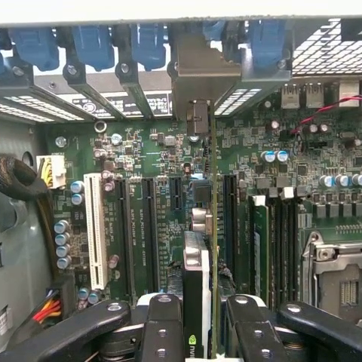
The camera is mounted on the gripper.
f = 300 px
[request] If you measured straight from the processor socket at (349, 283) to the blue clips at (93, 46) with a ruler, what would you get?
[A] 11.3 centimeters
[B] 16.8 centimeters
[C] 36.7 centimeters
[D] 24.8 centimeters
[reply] [D] 24.8 centimeters
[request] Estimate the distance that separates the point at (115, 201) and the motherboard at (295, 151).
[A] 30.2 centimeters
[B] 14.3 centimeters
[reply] [B] 14.3 centimeters
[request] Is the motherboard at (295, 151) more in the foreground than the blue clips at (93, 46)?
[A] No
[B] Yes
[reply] [A] No
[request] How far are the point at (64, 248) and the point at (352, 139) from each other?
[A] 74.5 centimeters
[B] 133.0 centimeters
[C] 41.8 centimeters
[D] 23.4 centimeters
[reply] [D] 23.4 centimeters
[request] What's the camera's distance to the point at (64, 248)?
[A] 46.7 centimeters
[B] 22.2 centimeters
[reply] [B] 22.2 centimeters
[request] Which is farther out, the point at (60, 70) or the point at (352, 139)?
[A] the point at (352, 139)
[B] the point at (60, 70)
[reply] [A] the point at (352, 139)
